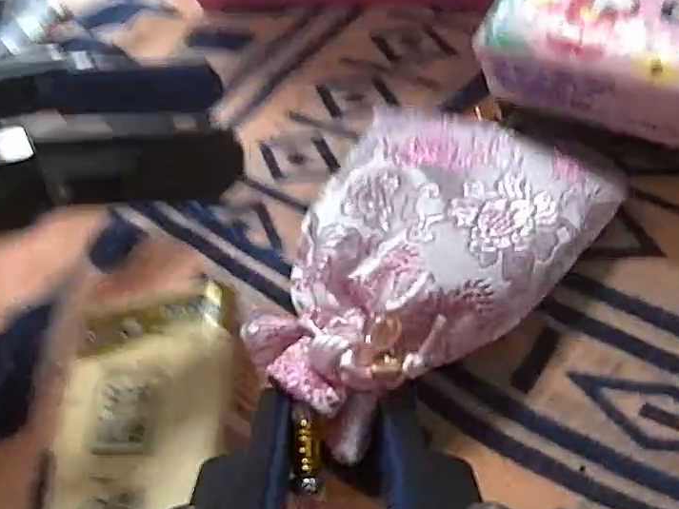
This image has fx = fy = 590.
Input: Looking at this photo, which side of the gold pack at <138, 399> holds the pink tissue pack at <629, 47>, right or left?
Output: right
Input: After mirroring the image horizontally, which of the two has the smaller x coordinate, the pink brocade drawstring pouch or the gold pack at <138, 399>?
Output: the pink brocade drawstring pouch
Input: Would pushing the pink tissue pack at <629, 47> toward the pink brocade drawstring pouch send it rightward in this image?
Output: no
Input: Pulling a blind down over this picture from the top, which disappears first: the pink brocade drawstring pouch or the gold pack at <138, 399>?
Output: the pink brocade drawstring pouch
